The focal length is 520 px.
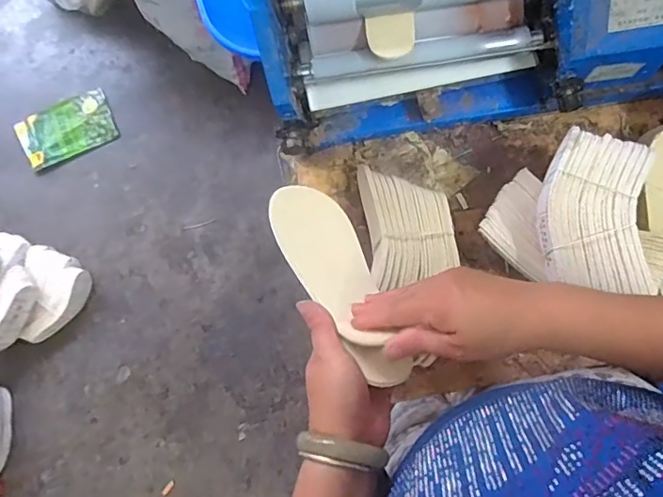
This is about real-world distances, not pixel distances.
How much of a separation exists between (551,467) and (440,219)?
0.406m

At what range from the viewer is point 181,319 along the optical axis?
148.5cm

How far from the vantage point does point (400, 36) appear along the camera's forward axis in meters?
0.596

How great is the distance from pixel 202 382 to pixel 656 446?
4.426 feet

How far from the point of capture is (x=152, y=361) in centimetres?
149.4

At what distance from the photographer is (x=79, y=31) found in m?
1.678

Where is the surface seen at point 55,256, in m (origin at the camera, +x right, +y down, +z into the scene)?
(-0.695, 0.009, 1.487)

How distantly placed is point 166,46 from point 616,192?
1.422 metres

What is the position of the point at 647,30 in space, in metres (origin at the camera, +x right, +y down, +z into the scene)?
(0.358, -0.247, 0.524)

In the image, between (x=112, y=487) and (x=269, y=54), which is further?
(x=112, y=487)

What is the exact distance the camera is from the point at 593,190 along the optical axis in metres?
0.530

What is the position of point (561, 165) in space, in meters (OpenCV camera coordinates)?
(0.255, -0.091, 0.539)

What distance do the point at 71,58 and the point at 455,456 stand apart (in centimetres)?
171.8

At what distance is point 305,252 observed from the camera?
0.517 meters

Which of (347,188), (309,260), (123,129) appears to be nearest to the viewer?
(309,260)

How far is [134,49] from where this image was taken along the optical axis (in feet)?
5.310

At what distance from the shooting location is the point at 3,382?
4.949 ft

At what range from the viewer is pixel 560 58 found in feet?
1.861

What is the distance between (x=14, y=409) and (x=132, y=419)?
0.285 meters

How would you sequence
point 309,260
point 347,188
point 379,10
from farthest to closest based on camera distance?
point 347,188 > point 379,10 > point 309,260

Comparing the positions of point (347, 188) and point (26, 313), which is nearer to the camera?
point (347, 188)

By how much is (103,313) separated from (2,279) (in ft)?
0.776
